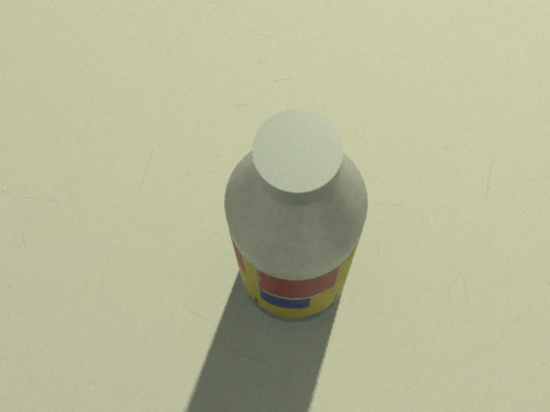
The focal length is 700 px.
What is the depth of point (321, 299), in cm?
33.1
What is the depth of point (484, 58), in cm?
42.5
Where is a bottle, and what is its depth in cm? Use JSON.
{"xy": [296, 215], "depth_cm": 24.7}
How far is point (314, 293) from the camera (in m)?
0.311
